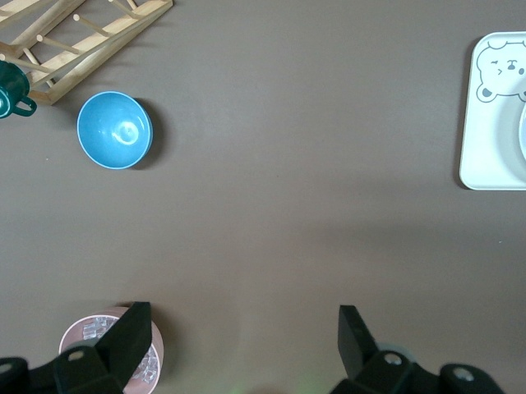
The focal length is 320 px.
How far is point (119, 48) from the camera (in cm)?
57.5
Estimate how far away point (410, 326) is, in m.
0.638
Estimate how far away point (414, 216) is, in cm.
60.0
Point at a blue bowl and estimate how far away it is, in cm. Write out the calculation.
Pixel: (113, 125)
Edge pixels: (88, 155), (139, 104)
Span in pixels = sqrt((139 - 88)^2 + (155 - 104)^2) = 72 px
Real span ≈ 13.3 cm
Depth = focal length * real span / span in pixels = 320 * 13.3 / 72 = 59.1 cm
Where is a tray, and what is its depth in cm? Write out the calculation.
Pixel: (491, 160)
Edge pixels: (492, 33), (492, 189)
Span in pixels = 189 - 33 = 156 px
Real span ≈ 26.8 cm
Depth = focal length * real span / span in pixels = 320 * 26.8 / 156 = 55.0 cm
